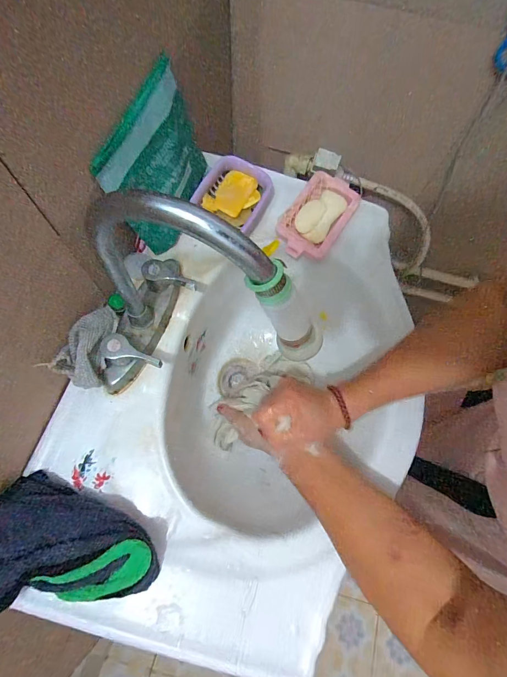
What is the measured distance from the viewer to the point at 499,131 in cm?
54.9

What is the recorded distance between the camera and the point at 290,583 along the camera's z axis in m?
0.342

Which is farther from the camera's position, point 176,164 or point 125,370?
point 176,164

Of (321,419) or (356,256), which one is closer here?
(321,419)

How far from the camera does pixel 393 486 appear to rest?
0.378m

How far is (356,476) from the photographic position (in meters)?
0.343

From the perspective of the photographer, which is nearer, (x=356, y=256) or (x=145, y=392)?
(x=145, y=392)

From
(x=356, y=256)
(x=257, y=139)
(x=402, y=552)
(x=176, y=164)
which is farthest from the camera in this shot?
(x=257, y=139)

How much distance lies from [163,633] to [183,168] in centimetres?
51.2

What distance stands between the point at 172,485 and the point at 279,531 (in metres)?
0.131

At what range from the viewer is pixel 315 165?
65.5cm

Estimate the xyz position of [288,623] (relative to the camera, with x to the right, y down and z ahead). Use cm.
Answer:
(3.5, 28.4, 32.6)

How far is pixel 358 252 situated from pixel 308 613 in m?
0.458

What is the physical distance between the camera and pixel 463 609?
228 mm

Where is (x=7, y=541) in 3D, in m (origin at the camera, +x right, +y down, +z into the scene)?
(-0.220, 0.182, 0.292)

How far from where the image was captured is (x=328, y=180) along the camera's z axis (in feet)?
1.623

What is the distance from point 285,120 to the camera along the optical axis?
0.640 meters

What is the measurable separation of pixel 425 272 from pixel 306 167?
17.05 inches

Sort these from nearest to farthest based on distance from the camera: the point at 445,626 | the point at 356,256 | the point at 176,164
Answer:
1. the point at 445,626
2. the point at 176,164
3. the point at 356,256

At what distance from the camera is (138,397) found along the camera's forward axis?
0.381 m

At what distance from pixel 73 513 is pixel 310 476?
0.236m

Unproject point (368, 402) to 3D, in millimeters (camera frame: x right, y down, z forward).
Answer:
(124, 69, 354)

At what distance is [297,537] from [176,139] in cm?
48.9
